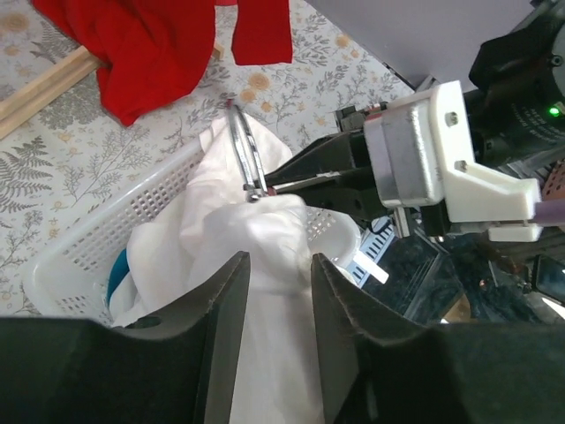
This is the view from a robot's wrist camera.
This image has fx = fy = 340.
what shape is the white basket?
It's an oblong with rounded corners.
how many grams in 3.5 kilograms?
3.5 kilograms is 3500 grams.
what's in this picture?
A robot arm with a black and white gripper is at a white plastic basket with white cloth in it, on a patterned surface with red fabric nearby.
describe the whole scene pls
A wrist camera looks down at a white basket holding white cloth, with the dark fingers of its own gripper at the bottom edge. Another robot arm, black and white, reaches in from the right with its gripper at the cloth. Red fabric and a piece of light wood lie at the top left on a surface with a leafy print.
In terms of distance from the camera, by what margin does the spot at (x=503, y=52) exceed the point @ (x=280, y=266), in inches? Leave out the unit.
1.1
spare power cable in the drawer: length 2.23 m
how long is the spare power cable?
2.23 m
